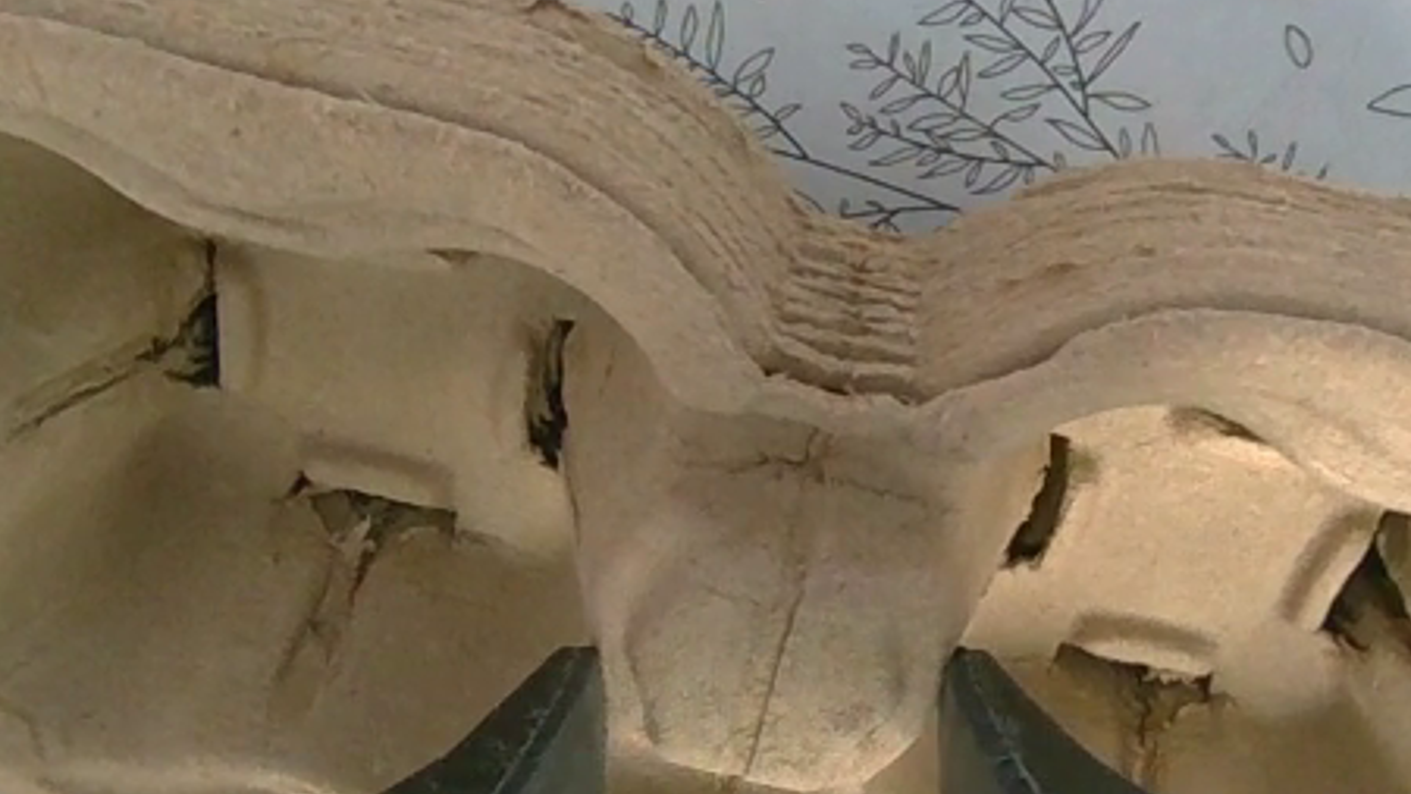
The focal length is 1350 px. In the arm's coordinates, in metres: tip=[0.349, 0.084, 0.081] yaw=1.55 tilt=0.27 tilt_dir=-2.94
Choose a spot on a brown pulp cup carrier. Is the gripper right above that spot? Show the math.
Brown pulp cup carrier: pixel (321, 365)
Going straight down, the gripper lands at: (783, 661)
Error right in the image ~ -0.058 m
Error up in the image ~ 0.020 m
Image right, in the arm's axes = (cos(yaw), sin(yaw)) = (cos(1.55), sin(1.55)) = (0.021, 1.000)
Image up, in the arm's axes = (-sin(yaw), cos(yaw)) = (-1.000, 0.021)
Move = error right * image right + error up * image up = -0.058 * (0.021, 1.000) + 0.020 * (-1.000, 0.021) = (-0.021, -0.058) m
New position = tip + move = (0.349, 0.084) + (-0.021, -0.058) = (0.328, 0.026) m
Distance to move = sqrt((-0.021)**2 + (-0.058)**2) = 0.062 m
Lined up (within 0.02 m)? 0.062 >= 0.02, so no
